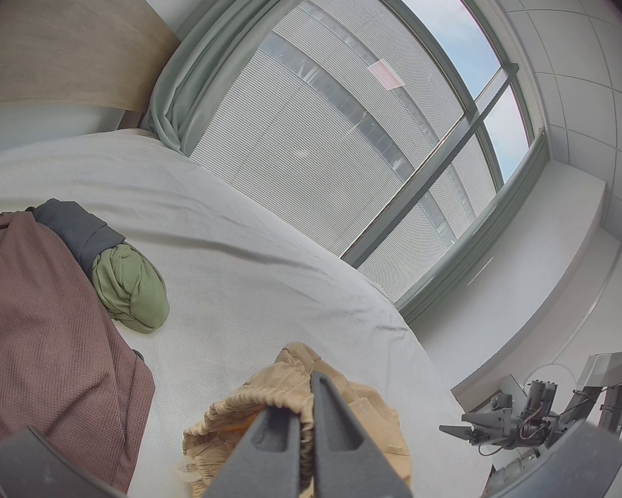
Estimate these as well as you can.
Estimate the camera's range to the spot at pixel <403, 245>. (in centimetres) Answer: About 155.3 cm.
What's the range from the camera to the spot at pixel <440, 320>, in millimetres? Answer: About 1746 mm.
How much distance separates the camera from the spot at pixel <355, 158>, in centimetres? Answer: About 126.7 cm.
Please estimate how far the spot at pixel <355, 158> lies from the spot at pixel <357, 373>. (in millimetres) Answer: About 1239 mm.
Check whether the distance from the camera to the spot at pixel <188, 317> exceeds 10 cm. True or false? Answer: True.
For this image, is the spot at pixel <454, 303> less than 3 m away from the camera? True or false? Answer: True.
